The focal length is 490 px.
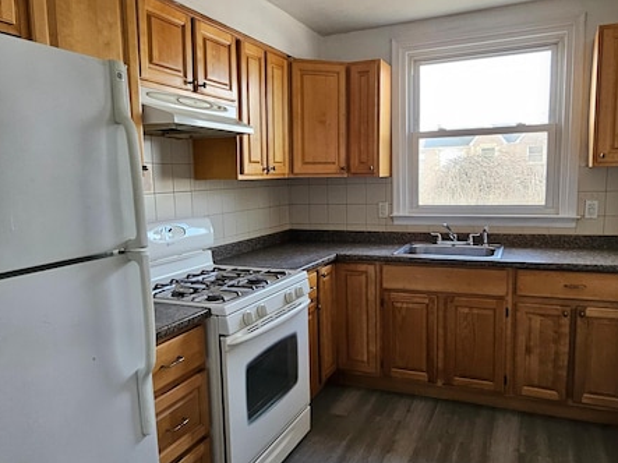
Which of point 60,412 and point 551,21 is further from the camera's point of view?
point 551,21

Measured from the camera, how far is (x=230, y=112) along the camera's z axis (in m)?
2.53

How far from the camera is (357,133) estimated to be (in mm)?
3294

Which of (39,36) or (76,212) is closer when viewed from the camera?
(76,212)

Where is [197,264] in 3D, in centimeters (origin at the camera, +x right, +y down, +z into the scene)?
(-59, 18, 260)

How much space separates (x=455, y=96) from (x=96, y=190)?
9.19 ft

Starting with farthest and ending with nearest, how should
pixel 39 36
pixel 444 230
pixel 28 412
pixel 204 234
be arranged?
1. pixel 444 230
2. pixel 204 234
3. pixel 39 36
4. pixel 28 412

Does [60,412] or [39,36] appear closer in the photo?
[60,412]

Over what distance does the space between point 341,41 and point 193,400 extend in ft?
9.26

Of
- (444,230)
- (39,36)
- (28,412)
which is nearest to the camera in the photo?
(28,412)

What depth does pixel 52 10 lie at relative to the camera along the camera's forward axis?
1592 mm

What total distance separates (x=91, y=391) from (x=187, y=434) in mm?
714

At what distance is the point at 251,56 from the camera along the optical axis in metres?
2.75

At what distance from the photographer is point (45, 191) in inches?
41.3

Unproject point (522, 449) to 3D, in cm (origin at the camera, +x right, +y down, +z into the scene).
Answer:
(107, 109, 244)

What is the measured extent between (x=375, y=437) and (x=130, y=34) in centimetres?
223

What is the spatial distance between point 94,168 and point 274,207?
2.44 m

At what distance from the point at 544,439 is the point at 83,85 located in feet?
8.68

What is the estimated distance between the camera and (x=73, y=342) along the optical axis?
1122mm

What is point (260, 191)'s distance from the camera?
3.42 meters

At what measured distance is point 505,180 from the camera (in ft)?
10.8

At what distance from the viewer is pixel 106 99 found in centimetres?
121

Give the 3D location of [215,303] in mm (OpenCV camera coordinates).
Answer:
(-361, 278, 1882)
